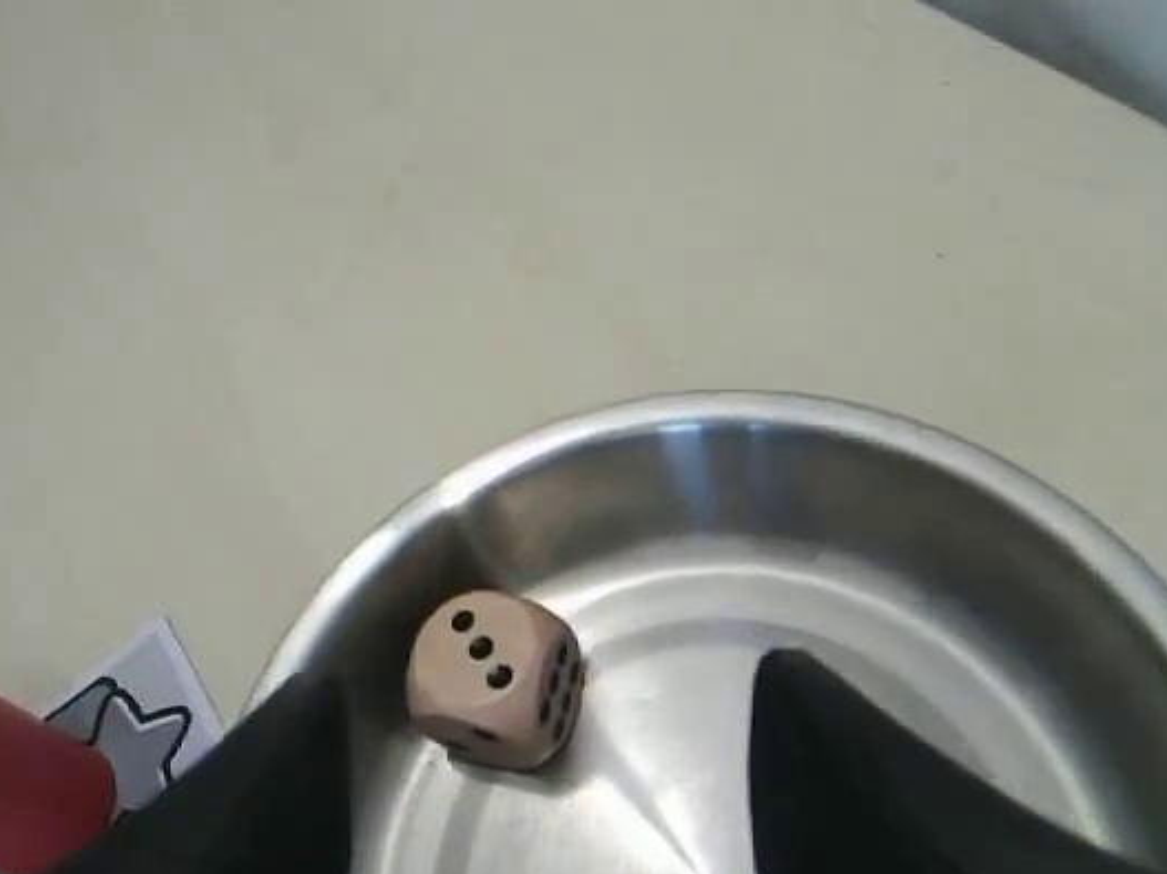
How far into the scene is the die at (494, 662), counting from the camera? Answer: Looks like 8.8 inches.
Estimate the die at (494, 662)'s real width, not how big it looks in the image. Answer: Something like 1.6 inches.
